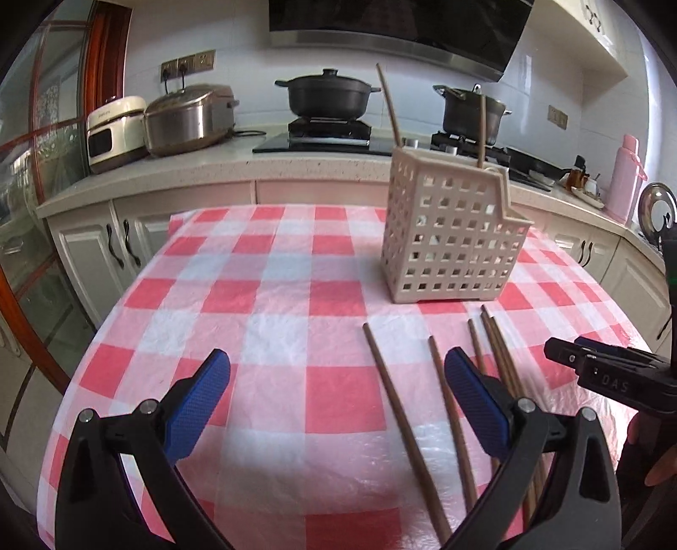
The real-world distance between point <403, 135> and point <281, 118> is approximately 48.0 cm.
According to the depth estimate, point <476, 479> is 11.7 cm from the camera.
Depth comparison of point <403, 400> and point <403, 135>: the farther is point <403, 135>.
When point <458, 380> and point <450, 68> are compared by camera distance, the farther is point <450, 68>.
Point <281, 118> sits 86.0 cm from the camera.
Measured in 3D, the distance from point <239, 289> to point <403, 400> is 19.9 cm.
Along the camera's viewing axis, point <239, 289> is 27.1 cm out.
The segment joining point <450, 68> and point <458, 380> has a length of 117.2 cm.
